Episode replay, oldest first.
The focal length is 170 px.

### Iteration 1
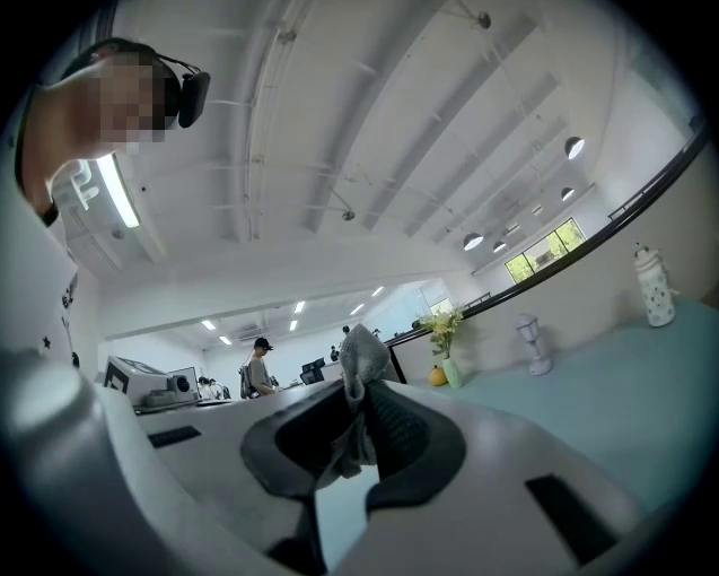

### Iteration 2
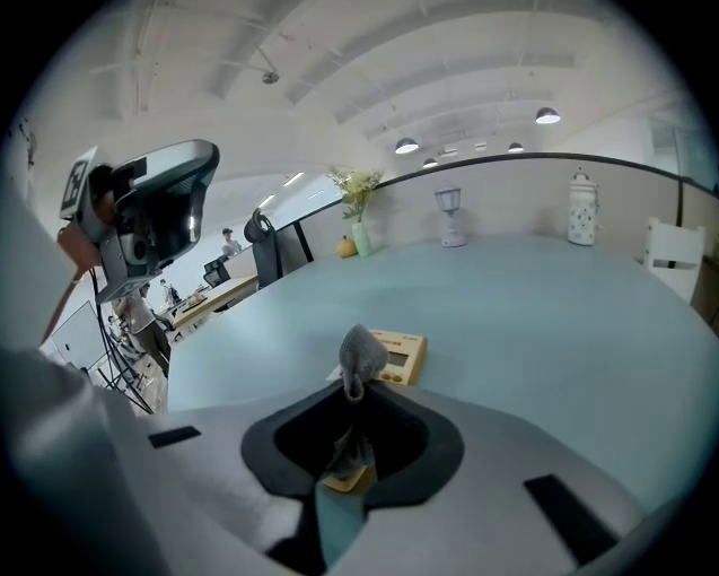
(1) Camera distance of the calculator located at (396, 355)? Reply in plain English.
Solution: The depth is 0.15 meters.
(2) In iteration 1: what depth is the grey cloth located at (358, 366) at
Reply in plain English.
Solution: Estimated at 0.09 meters.
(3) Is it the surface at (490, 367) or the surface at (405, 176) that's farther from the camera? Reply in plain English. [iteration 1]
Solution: The surface at (405, 176), I'd say.
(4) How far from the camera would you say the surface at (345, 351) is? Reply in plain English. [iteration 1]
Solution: 0.10 meters or so.
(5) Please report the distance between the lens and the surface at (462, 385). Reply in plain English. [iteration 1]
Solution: I'd say 0.53 meters.
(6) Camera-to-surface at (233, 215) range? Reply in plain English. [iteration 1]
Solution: Approximately 2.19 meters.
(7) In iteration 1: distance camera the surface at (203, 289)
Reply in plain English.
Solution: Around 1.99 meters.
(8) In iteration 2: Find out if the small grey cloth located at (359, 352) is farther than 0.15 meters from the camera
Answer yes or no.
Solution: No.
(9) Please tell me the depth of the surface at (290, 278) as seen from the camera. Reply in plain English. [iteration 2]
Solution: Maybe 0.68 meters.
